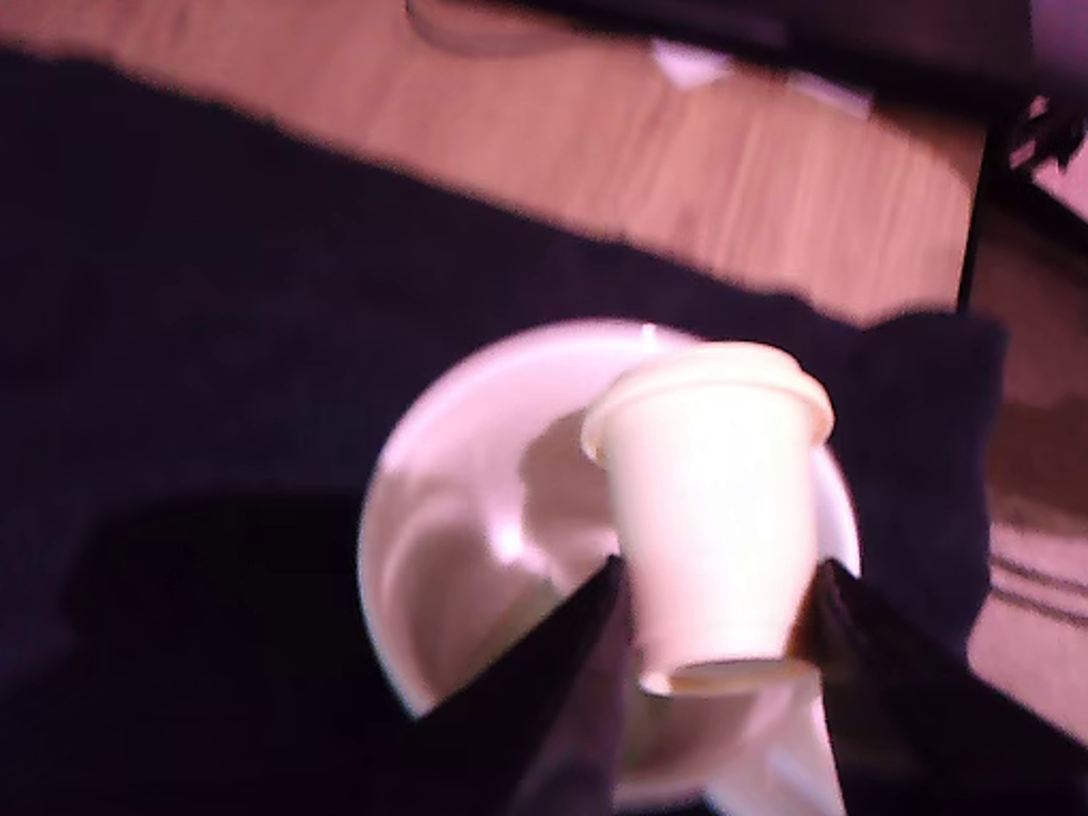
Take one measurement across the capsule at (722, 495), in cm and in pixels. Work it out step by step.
Physical size ~ 4.3 cm
Edges: (687, 349), (769, 685)
Size in pixels = sqrt((769 - 687)**2 + (685 - 349)**2) = 346 px
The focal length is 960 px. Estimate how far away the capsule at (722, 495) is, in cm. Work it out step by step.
Depth = focal length * physical size / size in pixels = 960 * 4.3 / 346 = 11.9 cm
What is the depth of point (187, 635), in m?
0.20
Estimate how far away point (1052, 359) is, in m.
1.31
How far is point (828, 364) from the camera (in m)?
0.27
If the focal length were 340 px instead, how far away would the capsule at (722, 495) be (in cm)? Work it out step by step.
Depth = focal length * physical size / size in pixels = 340 * 4.3 / 346 = 4.2 cm
